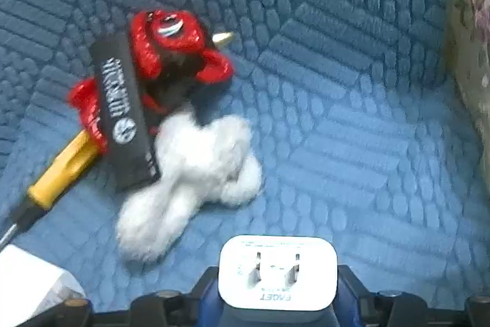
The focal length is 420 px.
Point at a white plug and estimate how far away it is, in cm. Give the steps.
Location: (269, 279)
Opposite edges: (218, 277), (336, 281)
Size in pixels = sqrt((336 - 218)^2 + (281 - 277)^2) = 118 px
Physical size: about 3.7 cm
Distance from the camera = focal length * physical size / size in pixels = 420 * 3.7 / 118 = 13.2 cm
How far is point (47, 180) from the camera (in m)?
0.250
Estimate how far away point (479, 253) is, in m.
0.188
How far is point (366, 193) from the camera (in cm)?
22.2
